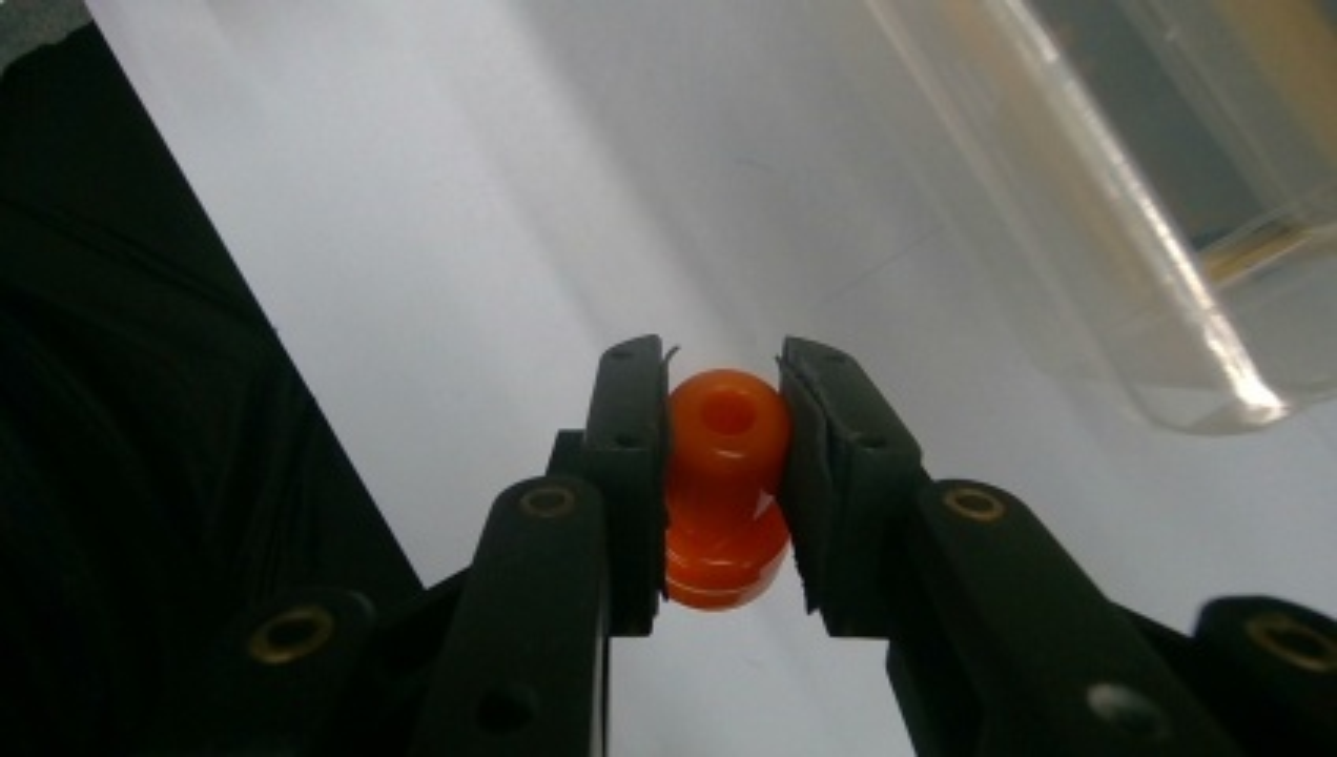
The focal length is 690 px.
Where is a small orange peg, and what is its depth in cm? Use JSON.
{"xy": [726, 481], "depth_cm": 9.2}
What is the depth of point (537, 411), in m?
0.301
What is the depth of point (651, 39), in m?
0.297
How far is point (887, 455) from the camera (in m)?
0.074
